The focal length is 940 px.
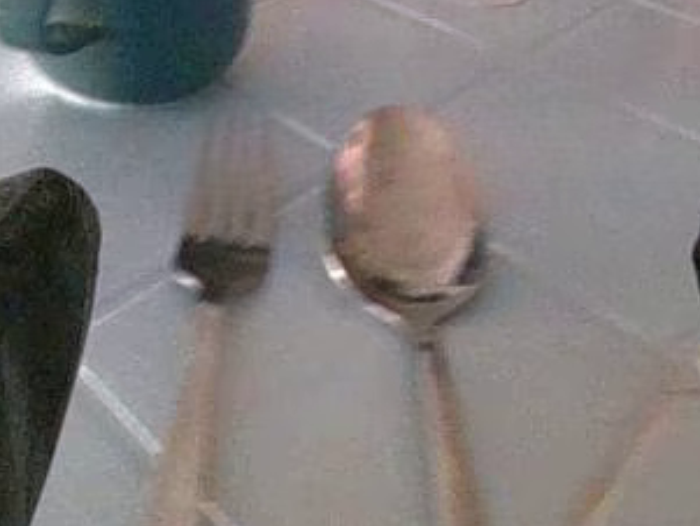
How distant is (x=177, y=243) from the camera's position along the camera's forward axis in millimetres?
220

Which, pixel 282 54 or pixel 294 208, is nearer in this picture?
pixel 294 208

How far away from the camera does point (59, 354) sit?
9.1cm

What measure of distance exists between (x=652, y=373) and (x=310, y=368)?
0.072 m

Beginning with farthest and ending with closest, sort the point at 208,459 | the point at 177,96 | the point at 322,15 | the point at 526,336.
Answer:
the point at 322,15 → the point at 177,96 → the point at 526,336 → the point at 208,459

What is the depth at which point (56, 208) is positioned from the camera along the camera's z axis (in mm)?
90

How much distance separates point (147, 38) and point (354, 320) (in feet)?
0.357

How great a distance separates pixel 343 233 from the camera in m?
0.217

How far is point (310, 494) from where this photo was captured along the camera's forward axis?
0.167m

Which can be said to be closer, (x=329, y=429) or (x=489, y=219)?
(x=329, y=429)

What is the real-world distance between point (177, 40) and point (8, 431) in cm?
20.3

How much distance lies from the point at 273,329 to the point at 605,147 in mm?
135

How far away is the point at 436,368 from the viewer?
19.6 cm

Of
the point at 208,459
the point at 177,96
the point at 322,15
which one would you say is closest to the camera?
the point at 208,459

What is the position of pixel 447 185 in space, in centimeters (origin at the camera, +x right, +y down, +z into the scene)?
(2.3, -1.9, 22.7)

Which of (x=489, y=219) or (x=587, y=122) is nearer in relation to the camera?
(x=489, y=219)

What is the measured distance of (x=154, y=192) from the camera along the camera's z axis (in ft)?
0.794

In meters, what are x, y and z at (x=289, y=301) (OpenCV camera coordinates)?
(-0.013, 0.008, 0.210)

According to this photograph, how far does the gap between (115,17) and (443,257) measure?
0.381 ft

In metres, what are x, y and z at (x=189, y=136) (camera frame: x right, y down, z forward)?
(-0.046, -0.037, 0.267)

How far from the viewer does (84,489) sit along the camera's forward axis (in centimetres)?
16.2

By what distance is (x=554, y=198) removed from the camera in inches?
10.12

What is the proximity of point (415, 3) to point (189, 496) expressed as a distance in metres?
0.263
